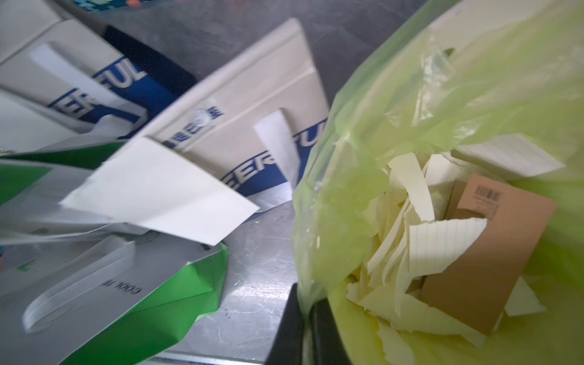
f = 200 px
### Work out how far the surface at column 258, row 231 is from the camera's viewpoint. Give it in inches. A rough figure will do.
16 inches

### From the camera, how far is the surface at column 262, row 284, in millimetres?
383 millimetres

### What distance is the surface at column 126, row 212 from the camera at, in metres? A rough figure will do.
0.16 metres

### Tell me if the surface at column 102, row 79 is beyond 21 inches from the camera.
No

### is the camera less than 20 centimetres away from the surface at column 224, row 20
No

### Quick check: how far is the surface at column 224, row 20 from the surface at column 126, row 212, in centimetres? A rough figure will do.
47 centimetres

